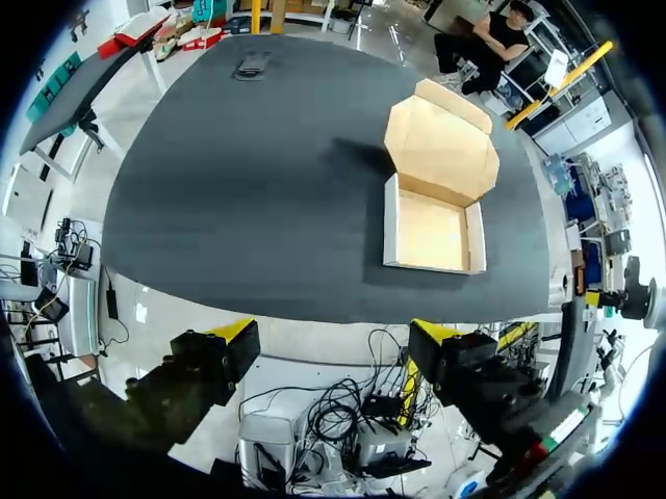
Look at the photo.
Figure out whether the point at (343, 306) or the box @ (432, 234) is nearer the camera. Pretty sure it's the point at (343, 306).
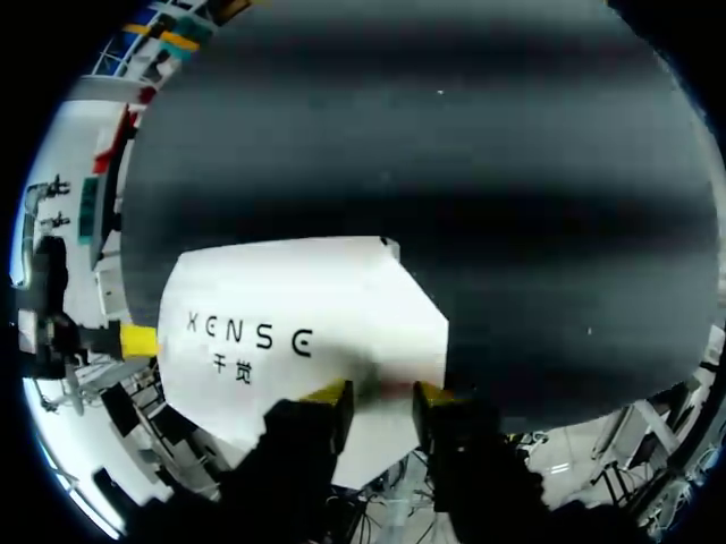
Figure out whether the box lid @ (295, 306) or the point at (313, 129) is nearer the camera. Pretty sure it's the box lid @ (295, 306).
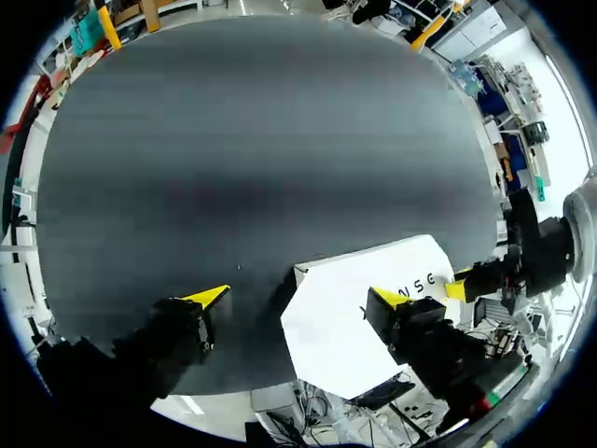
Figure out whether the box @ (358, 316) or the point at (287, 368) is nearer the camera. Pretty sure it's the box @ (358, 316).
